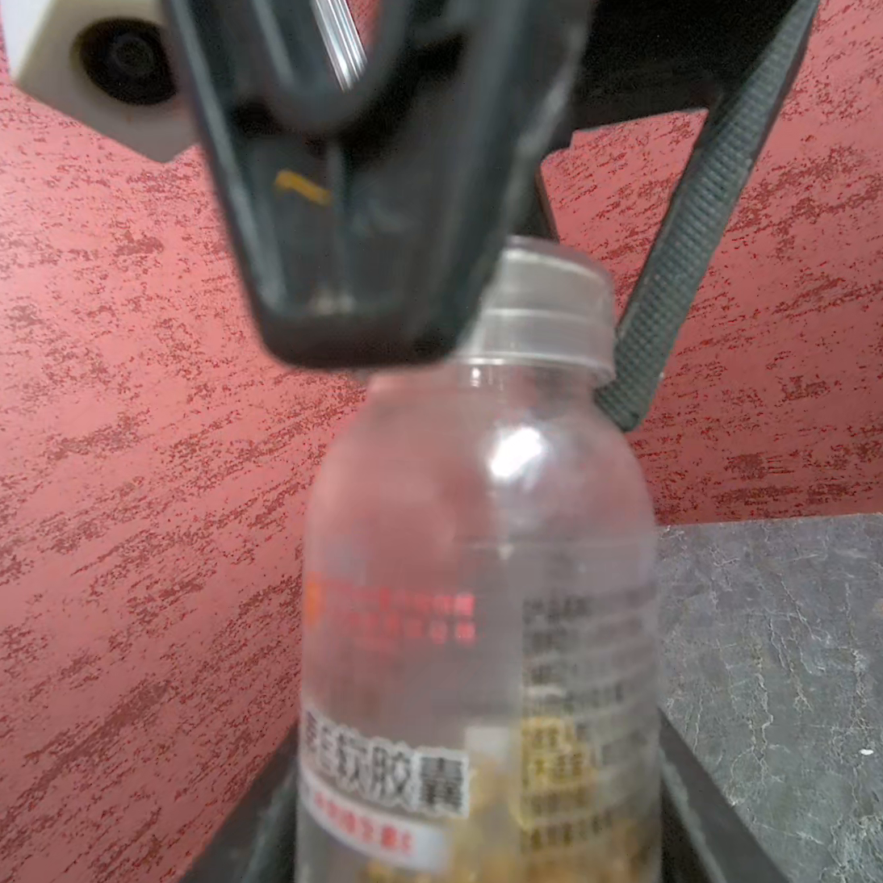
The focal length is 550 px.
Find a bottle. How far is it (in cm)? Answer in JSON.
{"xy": [479, 668], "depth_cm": 5.7}
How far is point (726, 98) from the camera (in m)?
0.09
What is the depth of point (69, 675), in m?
0.41
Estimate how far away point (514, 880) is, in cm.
5.5
